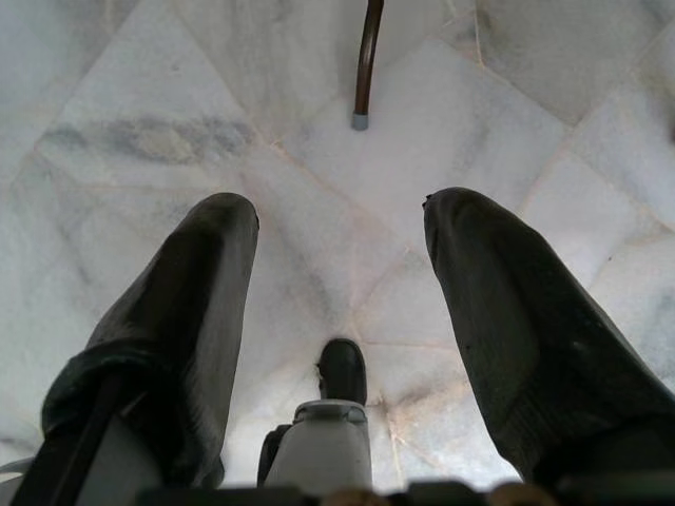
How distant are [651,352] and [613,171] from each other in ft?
0.88

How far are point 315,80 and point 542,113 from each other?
1.153 ft

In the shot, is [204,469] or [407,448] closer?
[204,469]

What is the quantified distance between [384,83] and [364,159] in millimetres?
124

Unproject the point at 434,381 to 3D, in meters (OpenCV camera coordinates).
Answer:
(0.148, 0.200, 0.641)

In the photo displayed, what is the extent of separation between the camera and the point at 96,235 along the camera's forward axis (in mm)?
720

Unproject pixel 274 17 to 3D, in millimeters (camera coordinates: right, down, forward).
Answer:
(-99, -375, 694)

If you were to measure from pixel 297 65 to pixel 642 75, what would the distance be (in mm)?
519

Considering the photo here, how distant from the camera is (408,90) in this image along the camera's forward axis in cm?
66.2

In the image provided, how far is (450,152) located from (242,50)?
0.38 metres

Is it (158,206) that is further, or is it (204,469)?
(158,206)

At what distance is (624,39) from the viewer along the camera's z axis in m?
0.64

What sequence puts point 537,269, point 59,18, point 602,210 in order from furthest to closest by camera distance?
point 59,18, point 602,210, point 537,269

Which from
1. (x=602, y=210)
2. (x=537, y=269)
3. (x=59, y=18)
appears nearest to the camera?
(x=537, y=269)

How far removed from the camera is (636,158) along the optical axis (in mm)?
626

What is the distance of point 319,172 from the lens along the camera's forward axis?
67.0cm

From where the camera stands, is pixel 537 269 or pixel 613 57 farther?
pixel 613 57

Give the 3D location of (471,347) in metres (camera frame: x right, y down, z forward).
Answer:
(0.026, 0.019, 0.081)

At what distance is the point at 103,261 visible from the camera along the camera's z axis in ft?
2.35

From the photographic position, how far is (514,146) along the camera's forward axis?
64.4 cm

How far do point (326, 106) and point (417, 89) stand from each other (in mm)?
143

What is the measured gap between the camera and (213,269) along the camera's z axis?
0.231 ft

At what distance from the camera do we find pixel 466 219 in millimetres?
82
